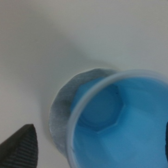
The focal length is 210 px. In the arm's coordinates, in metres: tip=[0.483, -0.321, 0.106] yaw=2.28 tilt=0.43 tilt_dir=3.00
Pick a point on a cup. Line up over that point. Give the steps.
Cup: pixel (126, 123)
Where the gripper would land: (75, 114)
Error right in the image ≈ 0.051 m
Error up in the image ≈ -0.015 m
Image right, in the arm's axes = (cos(yaw), sin(yaw)) = (cos(2.28), sin(2.28)) = (-0.651, 0.759)
Image up, in the arm's axes = (-sin(yaw), cos(yaw)) = (-0.759, -0.651)
Move = error right · image right + error up · image up = 0.051 · (-0.651, 0.759) + (-0.015) · (-0.759, -0.651) = (-0.022, 0.048) m
New position = tip + move = (0.483, -0.321) + (-0.022, 0.048) = (0.461, -0.273) m
Distance to move = √((-0.022)² + 0.048²) = 0.053 m
Lined up already (within 0.02 m)? 0.053 ≥ 0.02, so no
